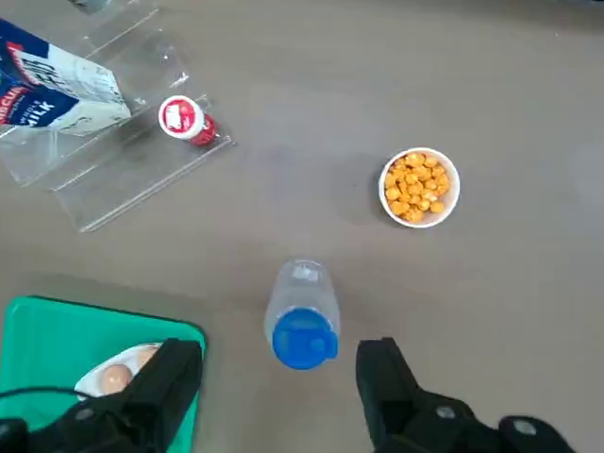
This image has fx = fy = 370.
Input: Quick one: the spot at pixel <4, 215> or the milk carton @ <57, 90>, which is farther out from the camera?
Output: the spot at pixel <4, 215>
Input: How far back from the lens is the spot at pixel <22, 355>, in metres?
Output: 0.619 m
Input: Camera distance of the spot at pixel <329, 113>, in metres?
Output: 0.586 m
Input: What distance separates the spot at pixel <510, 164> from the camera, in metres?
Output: 0.594 m
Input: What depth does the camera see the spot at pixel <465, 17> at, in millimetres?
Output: 567 mm
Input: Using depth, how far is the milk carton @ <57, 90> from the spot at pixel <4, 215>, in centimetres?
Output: 36.2 cm
